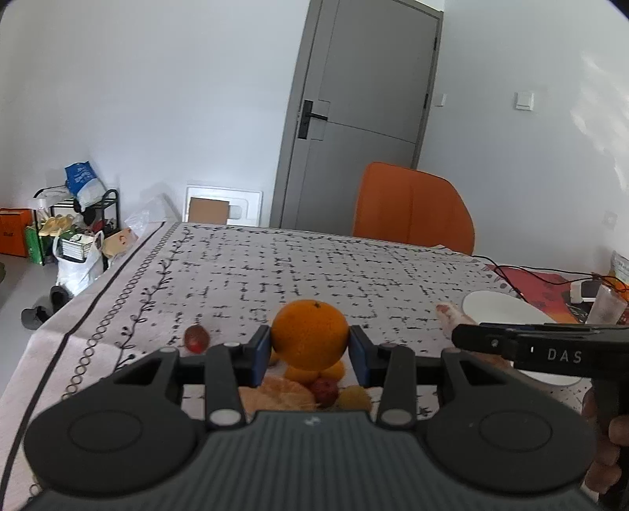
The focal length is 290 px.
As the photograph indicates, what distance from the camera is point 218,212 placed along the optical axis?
1647mm

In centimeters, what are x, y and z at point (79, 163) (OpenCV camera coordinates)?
(-141.5, -60.2, 127.9)

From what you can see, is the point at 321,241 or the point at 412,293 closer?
the point at 412,293

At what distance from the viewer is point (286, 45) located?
4.374 ft

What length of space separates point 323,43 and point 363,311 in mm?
1675

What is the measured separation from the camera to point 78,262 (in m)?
1.201

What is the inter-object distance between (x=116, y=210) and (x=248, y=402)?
1846mm

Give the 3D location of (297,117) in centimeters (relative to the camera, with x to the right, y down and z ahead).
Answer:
(-8.6, -83.5, 153.3)

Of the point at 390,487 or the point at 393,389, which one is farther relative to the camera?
the point at 393,389

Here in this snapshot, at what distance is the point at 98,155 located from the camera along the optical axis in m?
1.392

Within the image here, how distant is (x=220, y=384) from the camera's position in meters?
0.073

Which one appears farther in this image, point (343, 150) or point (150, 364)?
point (343, 150)

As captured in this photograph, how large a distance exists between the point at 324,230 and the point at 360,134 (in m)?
0.652

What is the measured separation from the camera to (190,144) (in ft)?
4.936

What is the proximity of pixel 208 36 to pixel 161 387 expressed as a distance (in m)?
1.856

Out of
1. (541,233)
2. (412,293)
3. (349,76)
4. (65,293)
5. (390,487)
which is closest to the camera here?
(390,487)

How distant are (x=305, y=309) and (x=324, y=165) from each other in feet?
5.458

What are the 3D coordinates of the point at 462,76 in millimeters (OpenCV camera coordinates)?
(857, -1059, 1252)

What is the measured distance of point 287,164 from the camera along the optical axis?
5.416 feet

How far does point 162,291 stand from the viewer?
0.308 meters

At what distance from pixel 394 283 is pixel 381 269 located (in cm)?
4.5

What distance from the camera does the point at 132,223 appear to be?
1.441m

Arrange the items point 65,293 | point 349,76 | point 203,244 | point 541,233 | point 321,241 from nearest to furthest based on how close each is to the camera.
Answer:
point 203,244
point 321,241
point 541,233
point 65,293
point 349,76
